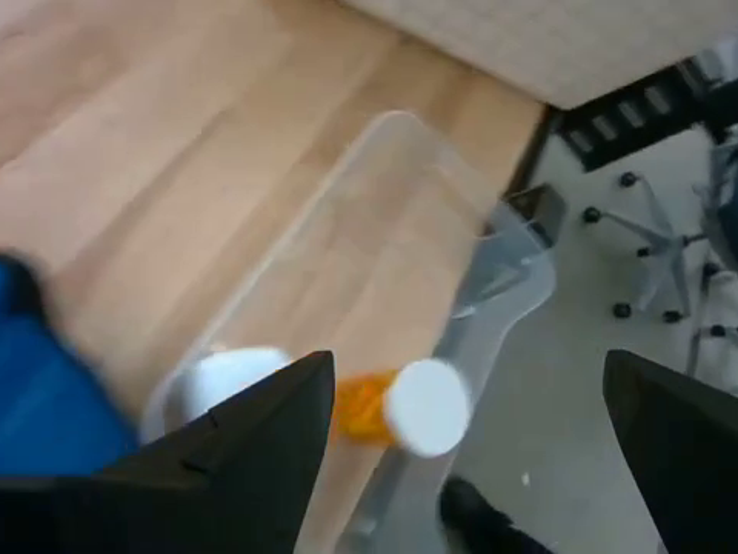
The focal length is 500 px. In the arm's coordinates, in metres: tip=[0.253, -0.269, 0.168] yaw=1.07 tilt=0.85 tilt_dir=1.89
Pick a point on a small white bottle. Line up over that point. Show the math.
Small white bottle: at (231, 377)
Going straight down, the gripper lands at: (230, 386)
Error right in the image ≈ -0.019 m
Error up in the image ≈ 0.001 m
Image right, in the arm's axes = (cos(yaw), sin(yaw)) = (cos(1.07), sin(1.07)) = (0.480, 0.877)
Image up, in the arm's axes = (-sin(yaw), cos(yaw)) = (-0.877, 0.480)
Move = error right × image right + error up × image up = -0.019 × (0.480, 0.877) + 0.001 × (-0.877, 0.480) = (-0.010, -0.016) m
Target = tip + move = (0.253, -0.269) + (-0.010, -0.016) = (0.243, -0.285) m
Length of the move = √((-0.010)² + (-0.016)²) = 0.019 m
Already lined up (within 0.02 m)? 0.019 < 0.02, so yes
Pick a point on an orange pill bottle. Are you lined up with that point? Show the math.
Orange pill bottle: at (402, 408)
Going straight down, the gripper lands at: (230, 386)
Error right in the image ≈ 0.055 m
Error up in the image ≈ -0.010 m
Image right, in the arm's axes = (cos(yaw), sin(yaw)) = (cos(1.07), sin(1.07)) = (0.480, 0.877)
Image up, in the arm's axes = (-sin(yaw), cos(yaw)) = (-0.877, 0.480)
Move = error right × image right + error up × image up = 0.055 × (0.480, 0.877) + (-0.010) × (-0.877, 0.480) = (0.035, 0.043) m
Target = tip + move = (0.253, -0.269) + (0.035, 0.043) = (0.288, -0.226) m
Length of the move = √(0.035² + 0.043²) = 0.055 m
Lined up (within 0.02 m)? 0.055 ≥ 0.02, so no
